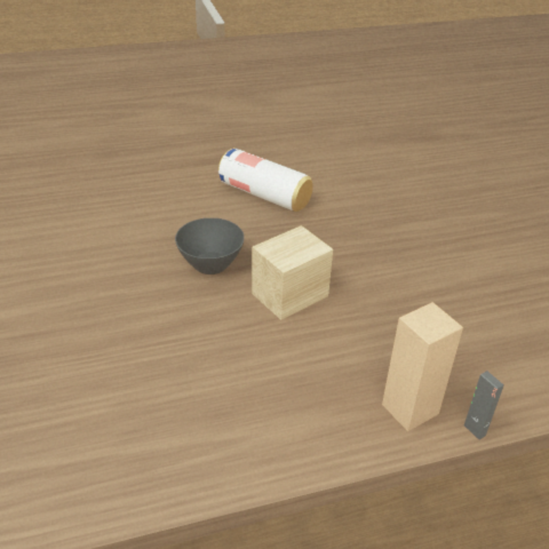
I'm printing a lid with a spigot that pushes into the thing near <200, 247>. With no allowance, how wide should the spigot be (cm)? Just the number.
8.2
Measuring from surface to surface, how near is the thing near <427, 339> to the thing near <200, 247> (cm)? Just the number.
25.2
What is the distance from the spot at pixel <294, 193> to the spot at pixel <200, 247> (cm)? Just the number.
15.2
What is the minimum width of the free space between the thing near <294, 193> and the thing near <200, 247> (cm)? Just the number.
10.4
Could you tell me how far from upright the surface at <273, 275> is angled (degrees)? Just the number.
1
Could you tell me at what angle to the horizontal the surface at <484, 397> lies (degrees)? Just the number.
90
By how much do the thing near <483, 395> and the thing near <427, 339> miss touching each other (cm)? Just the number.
2.7
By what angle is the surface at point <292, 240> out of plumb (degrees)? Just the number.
90
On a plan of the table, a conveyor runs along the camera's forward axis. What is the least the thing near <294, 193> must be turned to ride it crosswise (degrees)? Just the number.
34
